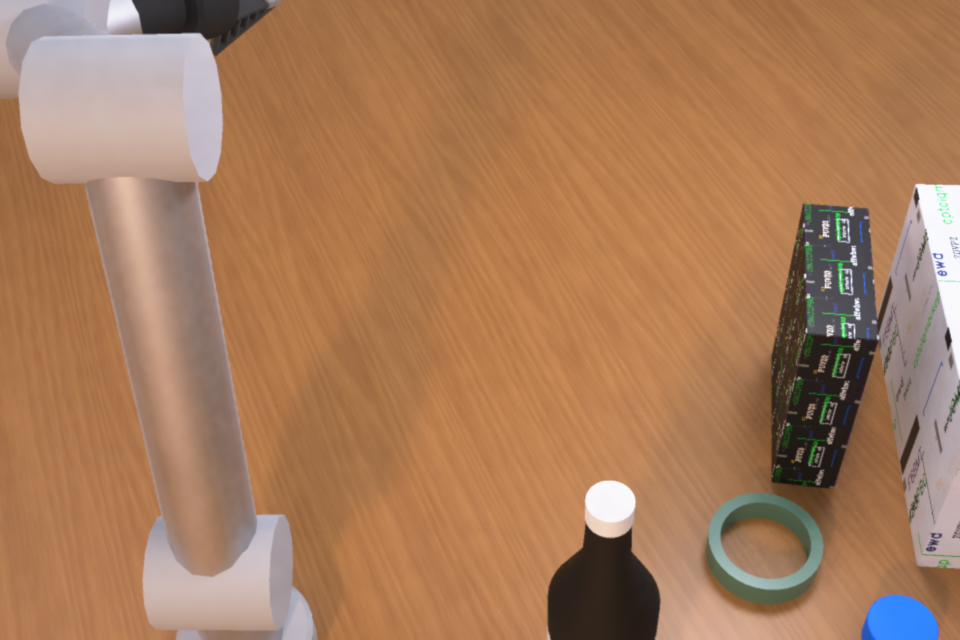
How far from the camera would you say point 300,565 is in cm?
106.4

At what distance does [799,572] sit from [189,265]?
22.52 inches

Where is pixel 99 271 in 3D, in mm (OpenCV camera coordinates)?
(-415, -53, 1325)

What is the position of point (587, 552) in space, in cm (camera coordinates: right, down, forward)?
(6.8, 14.6, 76.6)

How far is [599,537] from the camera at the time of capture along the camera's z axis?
0.745m

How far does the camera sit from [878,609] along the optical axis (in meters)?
0.984

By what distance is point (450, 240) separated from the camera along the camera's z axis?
1.336 meters

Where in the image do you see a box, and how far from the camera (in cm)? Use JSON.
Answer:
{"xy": [822, 345], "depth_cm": 96.1}

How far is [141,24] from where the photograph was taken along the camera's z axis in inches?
39.14

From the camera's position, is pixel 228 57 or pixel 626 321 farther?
pixel 228 57

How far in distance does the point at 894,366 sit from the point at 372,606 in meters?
0.532

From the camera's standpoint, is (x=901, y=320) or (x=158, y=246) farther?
(x=901, y=320)

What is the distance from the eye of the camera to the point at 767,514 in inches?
42.21

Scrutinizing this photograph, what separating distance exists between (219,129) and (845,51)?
1.037m

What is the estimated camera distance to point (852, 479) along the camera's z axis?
43.38 inches

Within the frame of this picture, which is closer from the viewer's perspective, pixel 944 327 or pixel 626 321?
pixel 944 327

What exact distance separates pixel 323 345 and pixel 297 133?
0.351 m

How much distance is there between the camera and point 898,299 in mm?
1138
